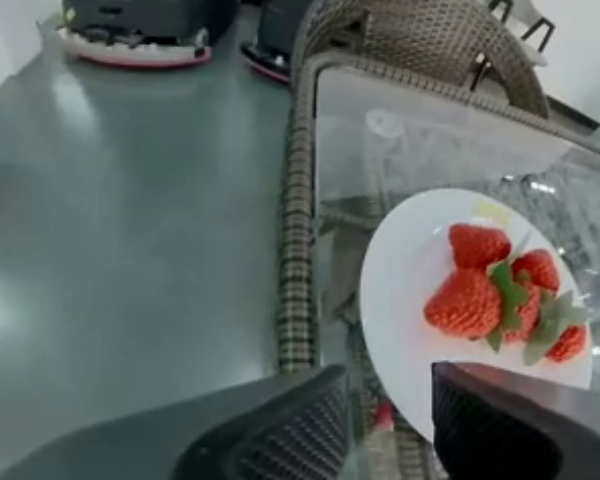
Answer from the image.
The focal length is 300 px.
Operator: The point at (321, 21) and the point at (177, 195): which is further from the camera?
Robot: point at (177, 195)
Operator: The point at (132, 325) and the point at (329, 21): which is further from the camera?
Robot: point at (132, 325)
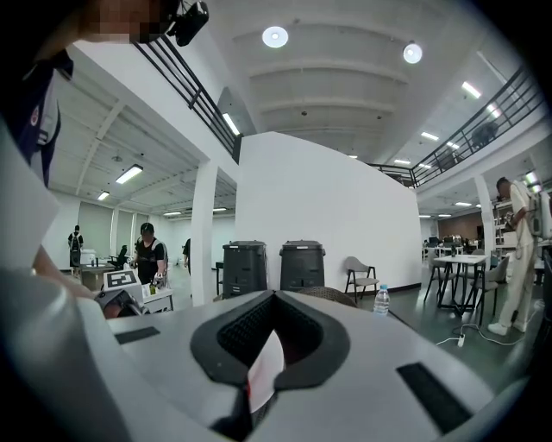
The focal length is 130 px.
Operator: The point at (240, 261) and the point at (380, 174): which is further from the camera?
Robot: point at (380, 174)
Operator: The point at (298, 247) and the point at (251, 132): which is further from the camera?
Robot: point at (251, 132)
